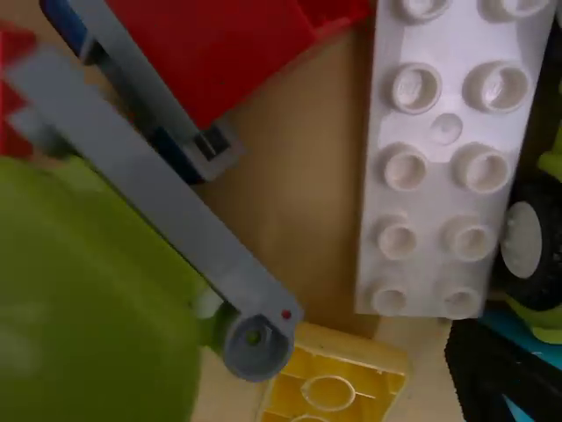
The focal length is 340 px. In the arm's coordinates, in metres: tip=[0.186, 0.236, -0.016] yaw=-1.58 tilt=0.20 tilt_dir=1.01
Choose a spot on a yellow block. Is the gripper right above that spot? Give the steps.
Yellow block: pixel (337, 374)
Going straight down, the gripper lands at: (290, 338)
Error right in the picture ~ 0.014 m
Error up in the picture ~ -0.005 m
Picture right, in the arm's axes = (cos(yaw), sin(yaw)) = (cos(-1.58), sin(-1.58)) = (-0.009, -1.000)
Picture up, in the arm's axes = (-sin(yaw), cos(yaw)) = (1.000, -0.009)
Move = error right * picture right + error up * picture up = 0.014 * (-0.009, -1.000) + (-0.005) * (1.000, -0.009) = (-0.005, -0.014) m
Goal = tip + move = (0.186, 0.236) + (-0.005, -0.014) = (0.181, 0.222) m
Length of the move = sqrt((-0.005)**2 + (-0.014)**2) = 0.015 m
Lined up (within 0.02 m)? 0.015 < 0.02, so yes
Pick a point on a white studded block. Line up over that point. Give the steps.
White studded block: pixel (439, 167)
Going straight down, the gripper lands at: (290, 338)
Error right in the picture ~ 0.034 m
Error up in the picture ~ 0.048 m
Picture right, in the arm's axes = (cos(yaw), sin(yaw)) = (cos(-1.58), sin(-1.58)) = (-0.009, -1.000)
Picture up, in the arm's axes = (-sin(yaw), cos(yaw)) = (1.000, -0.009)
Move = error right * picture right + error up * picture up = 0.034 * (-0.009, -1.000) + 0.048 * (1.000, -0.009) = (0.048, -0.034) m
Goal = tip + move = (0.186, 0.236) + (0.048, -0.034) = (0.234, 0.202) m
Length of the move = sqrt(0.048**2 + (-0.034)**2) = 0.059 m
Lined up before the move (within 0.02 m)? 0.059 >= 0.02, so no
